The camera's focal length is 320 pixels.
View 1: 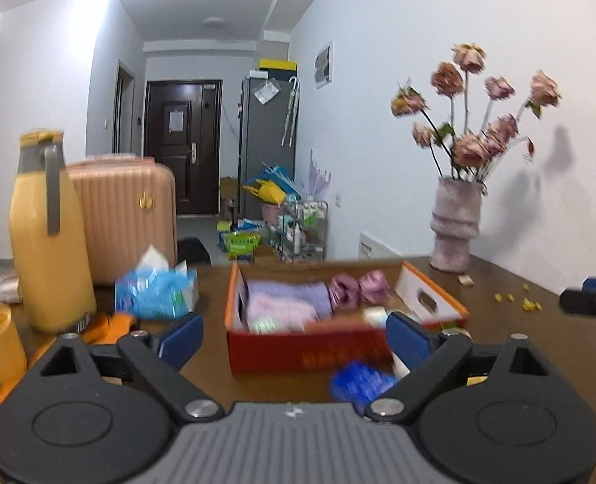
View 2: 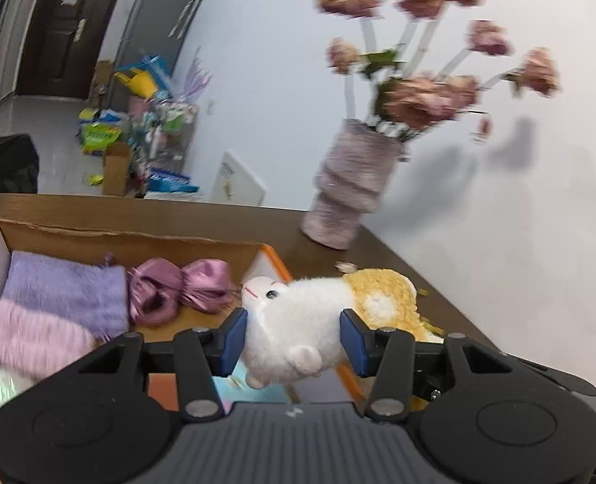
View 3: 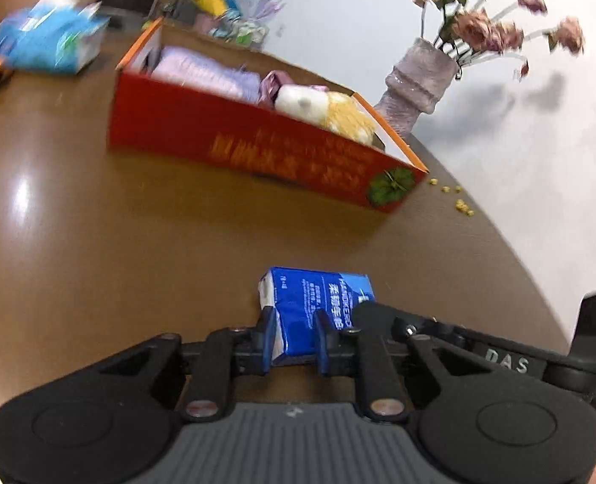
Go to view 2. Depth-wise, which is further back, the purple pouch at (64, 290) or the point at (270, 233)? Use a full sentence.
Looking at the purple pouch at (64, 290) and the point at (270, 233), the one further back is the point at (270, 233).

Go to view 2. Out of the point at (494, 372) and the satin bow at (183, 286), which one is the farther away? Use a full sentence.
Comparing the point at (494, 372) with the satin bow at (183, 286), the object at greater depth is the satin bow at (183, 286).

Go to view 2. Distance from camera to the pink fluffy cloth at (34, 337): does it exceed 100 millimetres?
Yes.

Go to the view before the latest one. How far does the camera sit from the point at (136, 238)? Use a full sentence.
From the look of it, the point at (136, 238) is 308 millimetres from the camera.

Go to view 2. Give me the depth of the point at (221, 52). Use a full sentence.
The camera's distance to the point at (221, 52) comes out to 1650 millimetres.

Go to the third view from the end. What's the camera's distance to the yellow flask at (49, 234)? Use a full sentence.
The estimated depth of the yellow flask at (49, 234) from the camera is 356 millimetres.

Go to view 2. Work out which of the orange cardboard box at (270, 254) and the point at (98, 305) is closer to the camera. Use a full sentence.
Of the two, the orange cardboard box at (270, 254) and the point at (98, 305), the one nearest the camera is the point at (98, 305).

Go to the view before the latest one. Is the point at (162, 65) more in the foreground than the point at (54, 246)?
No.

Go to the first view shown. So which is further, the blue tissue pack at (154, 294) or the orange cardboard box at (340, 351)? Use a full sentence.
Comparing the blue tissue pack at (154, 294) with the orange cardboard box at (340, 351), the object at greater depth is the blue tissue pack.

